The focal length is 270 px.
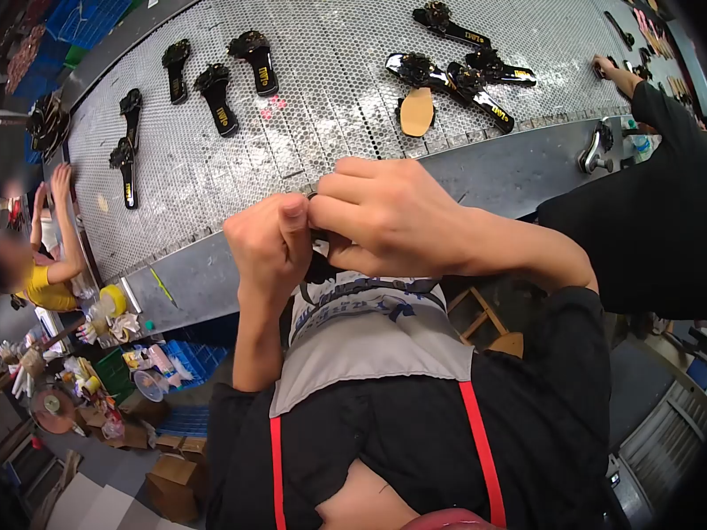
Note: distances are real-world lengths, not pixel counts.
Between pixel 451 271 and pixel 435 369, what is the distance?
8.3 cm

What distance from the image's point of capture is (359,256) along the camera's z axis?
21.2cm

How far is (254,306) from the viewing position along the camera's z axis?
26.3 cm

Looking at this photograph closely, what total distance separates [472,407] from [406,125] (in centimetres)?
61.8

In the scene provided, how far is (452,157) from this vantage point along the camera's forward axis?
0.64m

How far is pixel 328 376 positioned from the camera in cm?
22.0

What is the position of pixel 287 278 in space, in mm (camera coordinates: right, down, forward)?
(-55, 12, 224)

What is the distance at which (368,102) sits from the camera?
634 mm

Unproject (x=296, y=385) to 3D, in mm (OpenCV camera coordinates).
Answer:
(-53, 116, 238)

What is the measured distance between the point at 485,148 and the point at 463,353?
0.61 meters

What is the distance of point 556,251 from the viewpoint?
0.805 feet

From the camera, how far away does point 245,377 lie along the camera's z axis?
0.32 metres

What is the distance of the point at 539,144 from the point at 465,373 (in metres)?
0.76

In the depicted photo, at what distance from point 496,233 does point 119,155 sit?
3.227 feet

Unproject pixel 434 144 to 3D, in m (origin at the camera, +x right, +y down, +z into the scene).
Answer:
(0.224, -0.323, 0.660)

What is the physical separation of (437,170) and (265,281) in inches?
22.74

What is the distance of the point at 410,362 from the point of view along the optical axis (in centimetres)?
22.0

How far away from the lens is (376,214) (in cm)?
16.9
